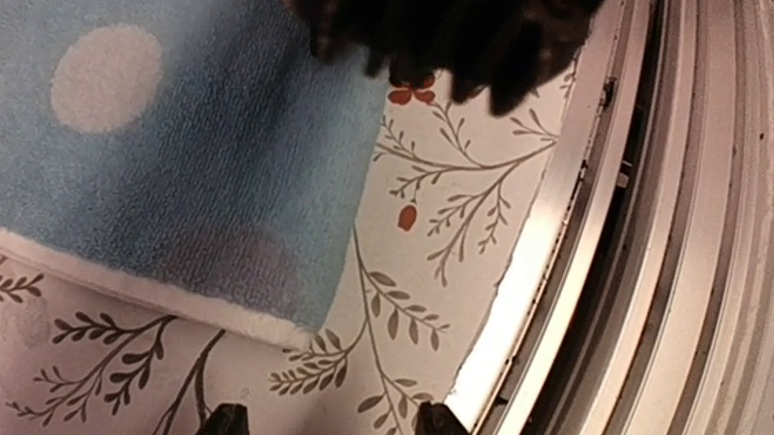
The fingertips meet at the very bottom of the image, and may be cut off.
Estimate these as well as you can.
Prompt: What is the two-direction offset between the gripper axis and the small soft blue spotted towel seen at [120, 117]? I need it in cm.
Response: You'd move 7.4 cm to the left and 4.4 cm up.

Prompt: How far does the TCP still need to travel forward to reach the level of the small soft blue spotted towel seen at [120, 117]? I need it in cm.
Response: 8.5 cm along the approach axis.

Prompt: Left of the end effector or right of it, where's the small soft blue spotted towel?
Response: For the small soft blue spotted towel, it's left.

